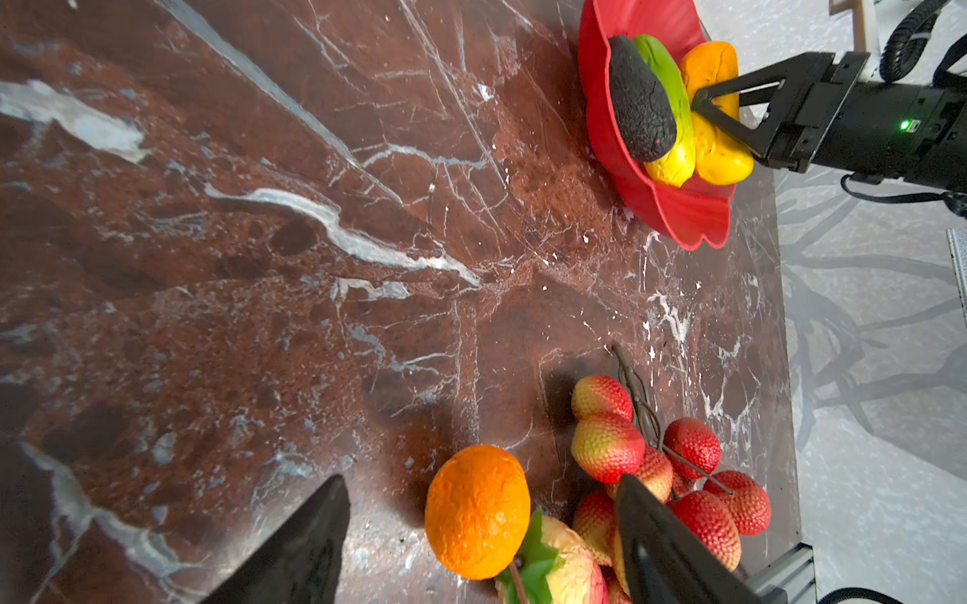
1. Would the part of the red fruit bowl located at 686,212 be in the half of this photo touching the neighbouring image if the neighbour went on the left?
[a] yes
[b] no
b
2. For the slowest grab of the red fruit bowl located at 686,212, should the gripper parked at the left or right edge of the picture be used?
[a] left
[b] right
a
